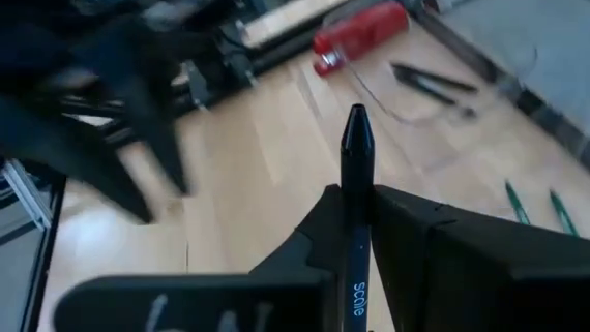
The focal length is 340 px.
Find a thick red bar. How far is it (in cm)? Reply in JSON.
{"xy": [356, 31], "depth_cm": 55.7}
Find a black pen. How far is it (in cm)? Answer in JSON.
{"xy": [356, 156], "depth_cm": 9.8}
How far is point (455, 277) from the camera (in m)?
0.055
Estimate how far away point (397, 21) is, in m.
0.572
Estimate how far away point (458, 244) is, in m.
0.057
